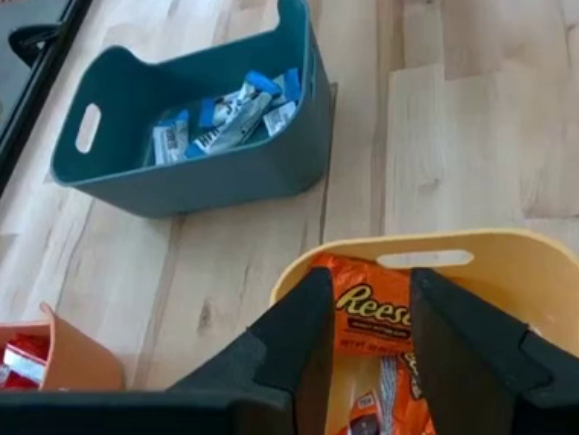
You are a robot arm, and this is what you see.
Under 20 cm from the camera, the spot at (203,255)? True or false?
=> false
What's the camera depth reading for the spot at (499,139), in cm? Round it. Number only.
=> 32
If I'm looking through this camera, how far away is the yellow basket at pixel (505,266), in cm? Round it. Number only.
=> 23
Is it the spot at (433,52) or the spot at (395,318) that's closer to the camera?
=> spot at (395,318)
